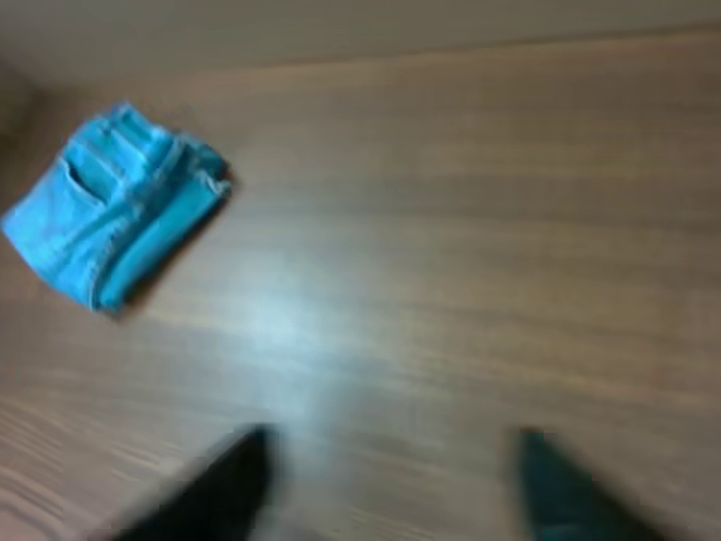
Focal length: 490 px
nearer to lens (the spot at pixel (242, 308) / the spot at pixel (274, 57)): the spot at pixel (242, 308)
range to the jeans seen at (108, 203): 58.1 cm
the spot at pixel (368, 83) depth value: 60.6 cm
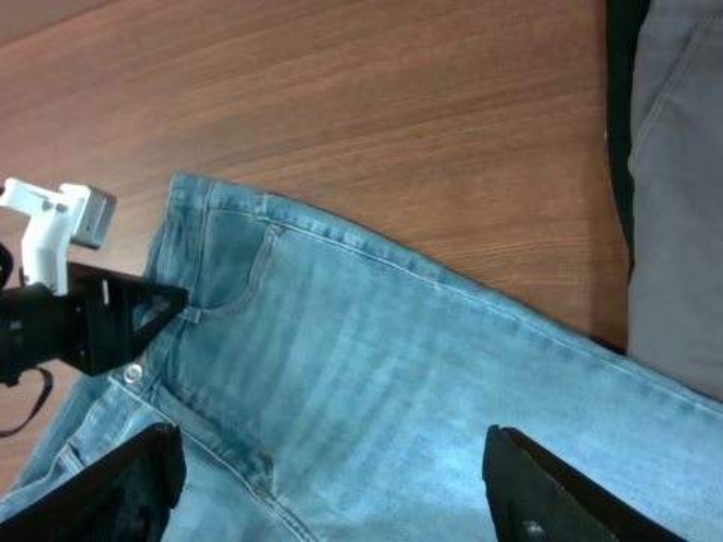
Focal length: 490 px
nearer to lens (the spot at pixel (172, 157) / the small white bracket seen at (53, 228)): the small white bracket seen at (53, 228)
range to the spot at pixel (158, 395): 41.5 cm
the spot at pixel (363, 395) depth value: 37.9 cm
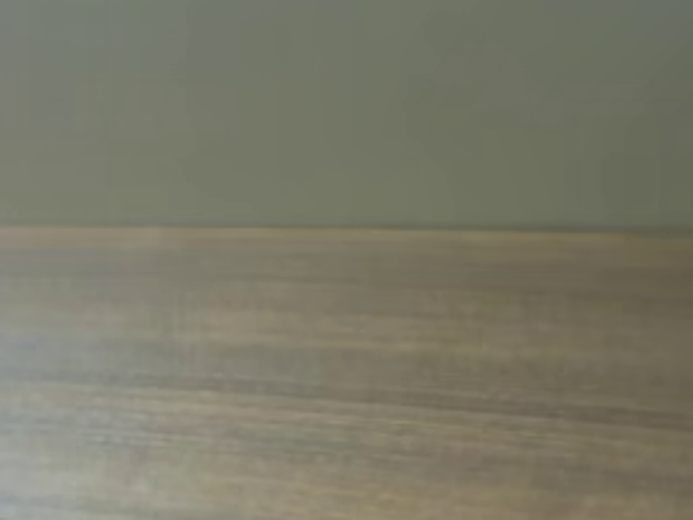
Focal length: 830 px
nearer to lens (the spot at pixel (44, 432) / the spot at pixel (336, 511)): the spot at pixel (336, 511)
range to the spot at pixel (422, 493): 37.6 cm
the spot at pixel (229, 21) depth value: 61.1 cm
